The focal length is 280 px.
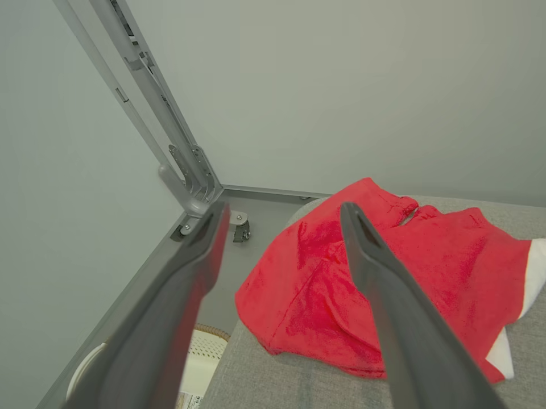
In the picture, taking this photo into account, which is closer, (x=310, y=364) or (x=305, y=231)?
(x=310, y=364)

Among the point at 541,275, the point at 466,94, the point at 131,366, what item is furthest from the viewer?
the point at 466,94

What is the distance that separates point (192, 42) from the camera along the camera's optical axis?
1.949 ft

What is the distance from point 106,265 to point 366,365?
64.5cm

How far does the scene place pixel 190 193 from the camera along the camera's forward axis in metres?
0.831

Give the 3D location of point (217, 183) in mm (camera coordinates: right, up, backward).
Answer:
(-186, 72, -933)

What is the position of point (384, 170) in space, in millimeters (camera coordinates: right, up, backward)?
(260, 80, -641)

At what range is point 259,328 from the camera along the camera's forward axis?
0.243m

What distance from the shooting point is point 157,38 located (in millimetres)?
621

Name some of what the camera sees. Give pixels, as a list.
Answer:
- cream perforated basket (197, 355)
- garment (424, 284)

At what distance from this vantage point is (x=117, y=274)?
2.250ft

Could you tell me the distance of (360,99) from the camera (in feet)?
1.780

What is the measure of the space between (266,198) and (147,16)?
571 mm

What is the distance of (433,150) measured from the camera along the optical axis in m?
0.559

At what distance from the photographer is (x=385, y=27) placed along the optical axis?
0.441m

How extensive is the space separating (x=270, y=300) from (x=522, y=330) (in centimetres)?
20.8

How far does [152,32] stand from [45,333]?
2.272 ft

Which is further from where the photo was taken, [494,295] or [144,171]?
[144,171]
